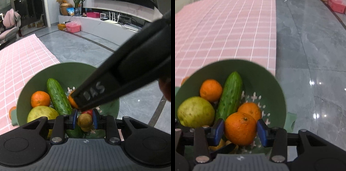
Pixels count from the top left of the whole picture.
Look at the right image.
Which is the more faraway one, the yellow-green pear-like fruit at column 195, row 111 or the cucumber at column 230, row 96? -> the cucumber
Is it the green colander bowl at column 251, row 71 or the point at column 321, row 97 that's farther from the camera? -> the point at column 321, row 97
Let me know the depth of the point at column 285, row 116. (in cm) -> around 17.1 centimetres
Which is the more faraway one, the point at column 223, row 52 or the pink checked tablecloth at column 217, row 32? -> the pink checked tablecloth at column 217, row 32
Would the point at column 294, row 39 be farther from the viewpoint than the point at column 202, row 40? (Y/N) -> Y
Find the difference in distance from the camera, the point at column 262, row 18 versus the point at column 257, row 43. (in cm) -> around 8.7 centimetres
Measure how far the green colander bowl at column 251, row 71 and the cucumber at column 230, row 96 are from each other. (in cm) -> around 5.9 centimetres
